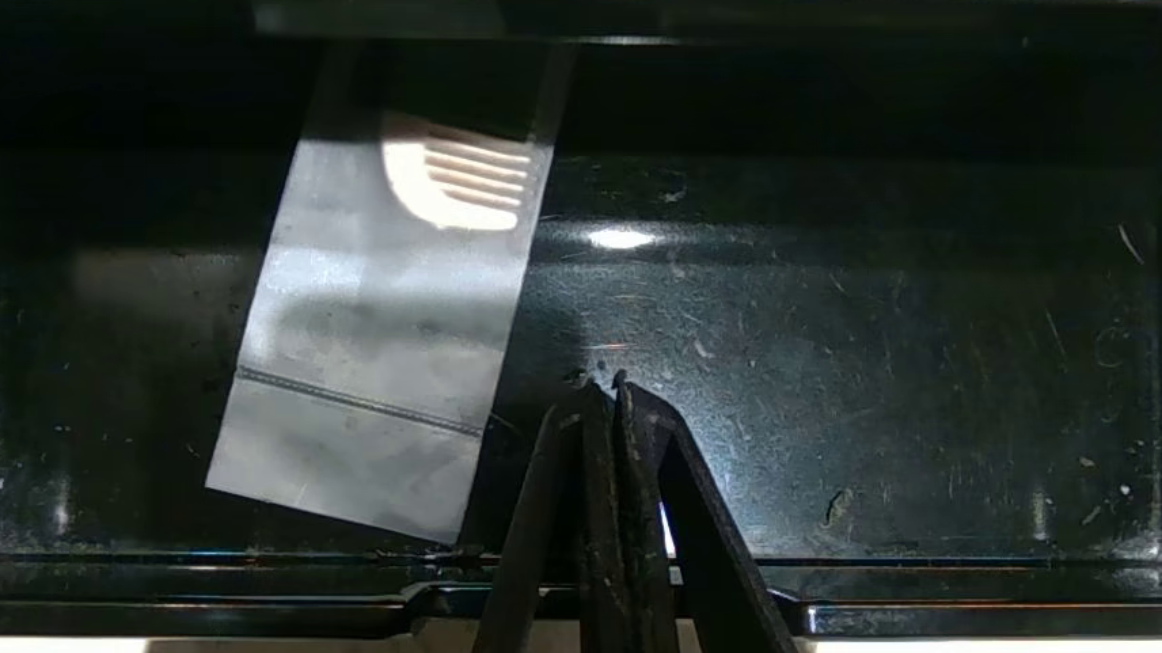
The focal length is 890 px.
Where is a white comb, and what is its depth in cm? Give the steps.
Pixel: (455, 169)
Edge pixels: (383, 160), (526, 197)
Apparent span = sqrt((526 - 383)**2 + (197 - 160)**2) = 148 px
Real span ~ 2.2 cm
Depth = focal length * real span / apparent span = 890 * 2.2 / 148 = 13.2 cm
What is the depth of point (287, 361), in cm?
13.0
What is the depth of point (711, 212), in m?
0.138
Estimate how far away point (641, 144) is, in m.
0.136
